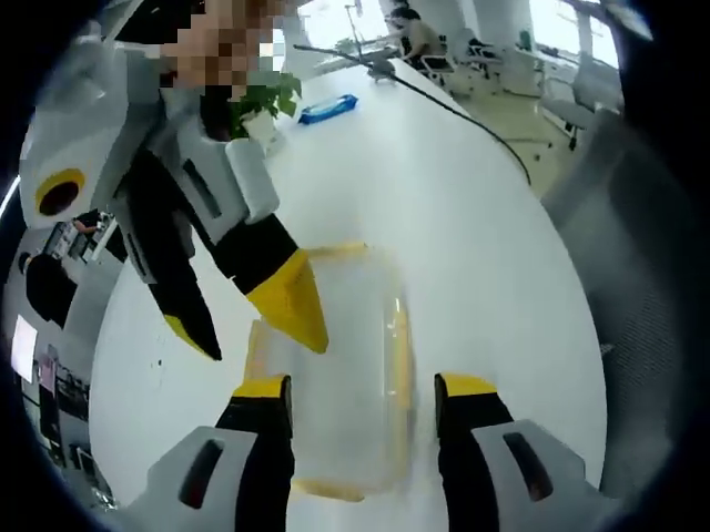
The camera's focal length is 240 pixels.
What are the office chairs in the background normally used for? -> Sitting at a desk
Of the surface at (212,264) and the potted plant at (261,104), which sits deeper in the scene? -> the potted plant at (261,104)
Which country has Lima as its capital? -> Lima is the capital of Peru.
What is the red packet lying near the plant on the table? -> The packet near the plant is blue, not red.
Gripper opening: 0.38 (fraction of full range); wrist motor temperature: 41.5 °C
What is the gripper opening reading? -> 0.38 of full range
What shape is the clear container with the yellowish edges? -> It is a rectangle with rounded corners.
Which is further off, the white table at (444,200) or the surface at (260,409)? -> the white table at (444,200)
